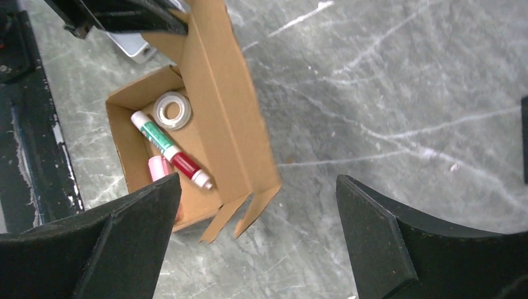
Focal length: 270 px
Query: If a plan requires the tape roll to be left of the gripper in the camera view, is that requirement met?
A: no
B: yes
Result: B
Query: In the camera image, does the tape roll fail to be on the gripper's right?
A: yes
B: no
Result: A
